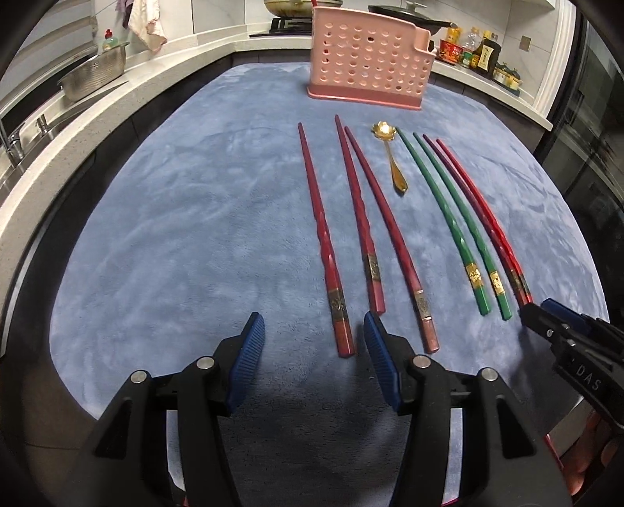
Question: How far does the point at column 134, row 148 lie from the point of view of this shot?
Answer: approximately 296 mm

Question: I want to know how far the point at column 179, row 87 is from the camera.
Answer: approximately 355 mm

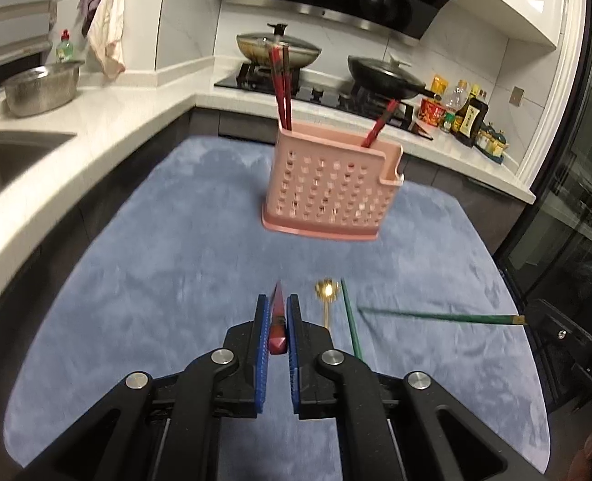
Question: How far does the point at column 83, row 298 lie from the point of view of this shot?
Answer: approximately 246 mm

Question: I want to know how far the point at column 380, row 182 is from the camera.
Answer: approximately 365 mm

